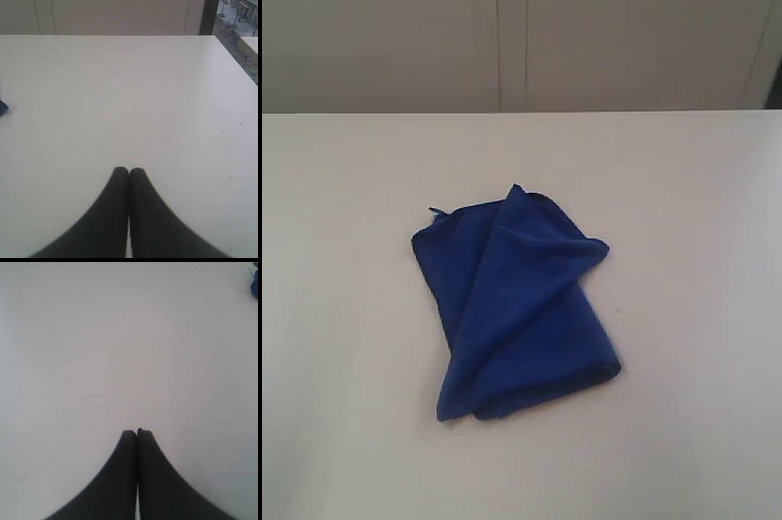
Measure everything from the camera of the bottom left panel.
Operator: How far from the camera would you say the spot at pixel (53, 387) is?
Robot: 11.1 inches
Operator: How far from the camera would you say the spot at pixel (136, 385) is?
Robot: 11.1 inches
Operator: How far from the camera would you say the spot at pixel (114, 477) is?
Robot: 3.2 inches
